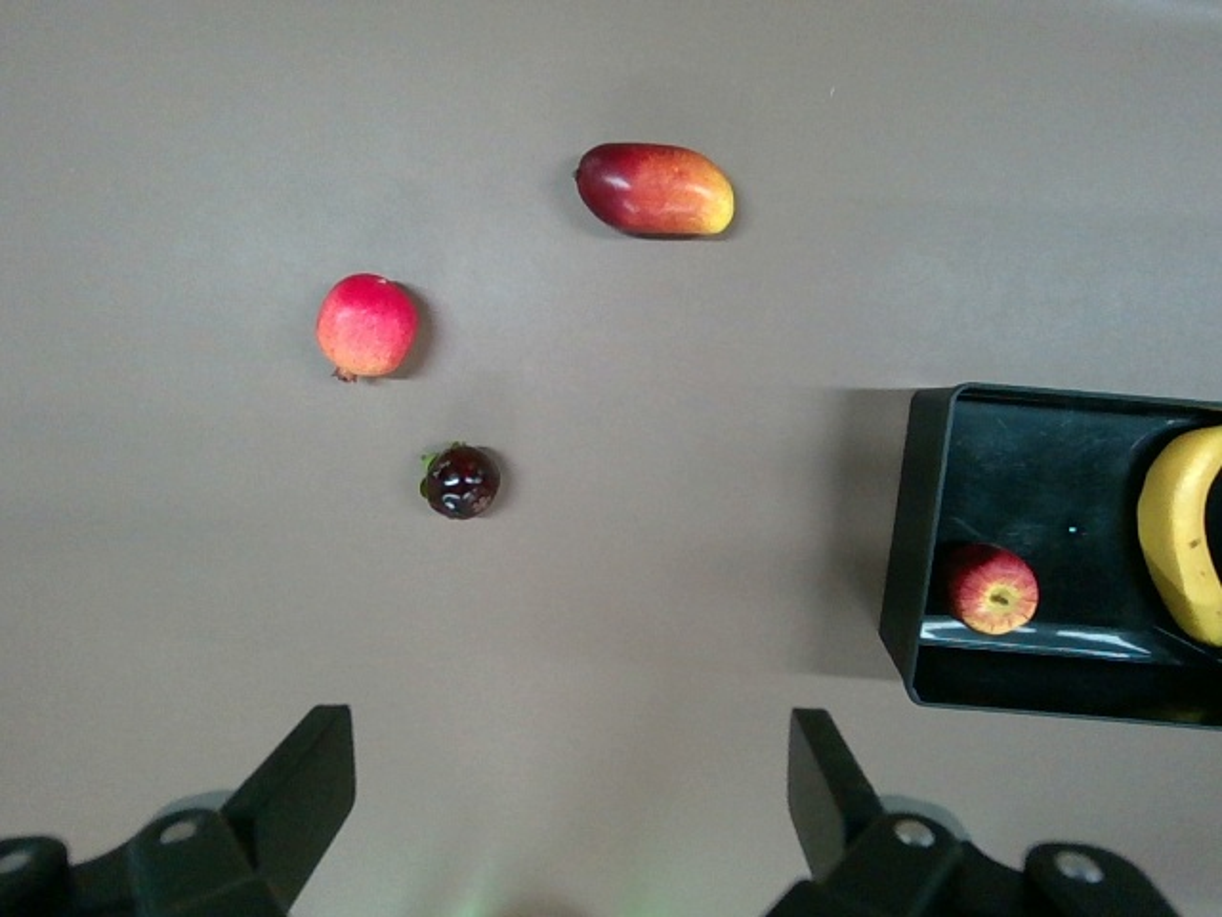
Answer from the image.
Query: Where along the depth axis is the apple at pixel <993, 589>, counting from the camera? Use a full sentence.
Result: From where the picture was taken, the apple at pixel <993, 589> is about 568 millimetres away.
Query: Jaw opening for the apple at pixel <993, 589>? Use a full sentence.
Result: To grasp the apple at pixel <993, 589>, the gripper must open about 67 millimetres.
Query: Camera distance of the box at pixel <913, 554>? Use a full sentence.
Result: The range from the camera to the box at pixel <913, 554> is 566 millimetres.
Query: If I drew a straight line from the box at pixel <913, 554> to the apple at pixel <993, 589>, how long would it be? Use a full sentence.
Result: In the real scene, the box at pixel <913, 554> and the apple at pixel <993, 589> are separated by 69 millimetres, point to point.
